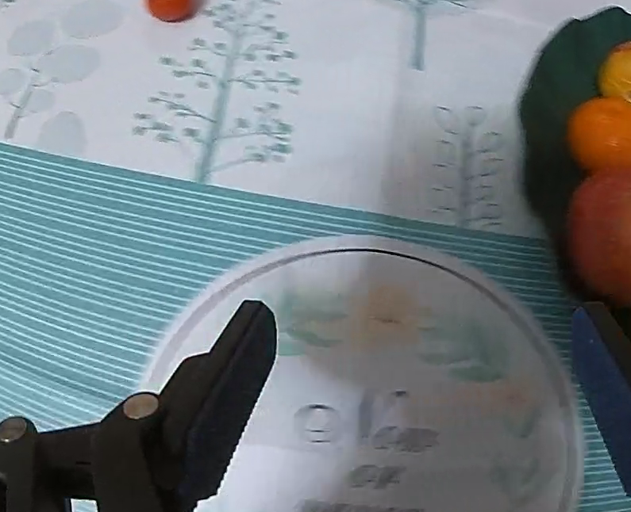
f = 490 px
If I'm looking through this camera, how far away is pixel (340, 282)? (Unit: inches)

Approximately 8.7 inches.

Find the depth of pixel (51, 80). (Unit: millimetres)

It's 248 millimetres away.

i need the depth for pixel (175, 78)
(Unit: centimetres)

24.8 centimetres or so.

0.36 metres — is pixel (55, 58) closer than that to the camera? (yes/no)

yes

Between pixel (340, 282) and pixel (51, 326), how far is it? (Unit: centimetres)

Somewhere around 14.3 centimetres.

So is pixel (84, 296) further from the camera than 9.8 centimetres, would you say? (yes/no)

yes

